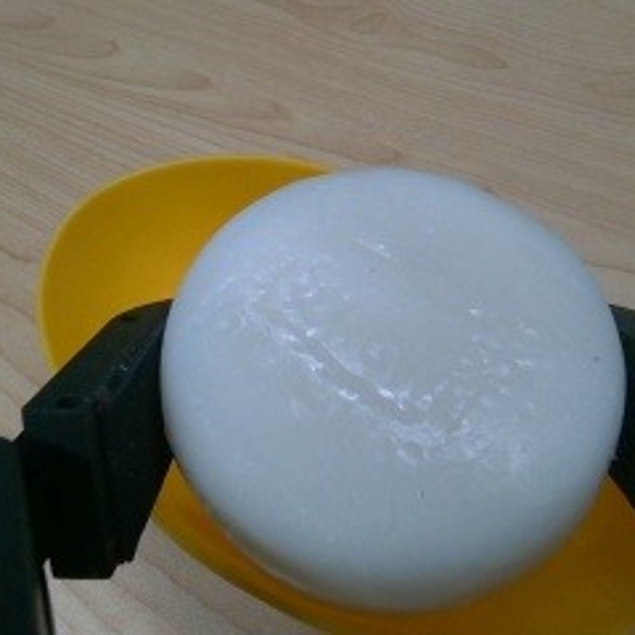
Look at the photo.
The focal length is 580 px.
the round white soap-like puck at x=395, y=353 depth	0.07 m.
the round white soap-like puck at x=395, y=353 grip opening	0.06 m.
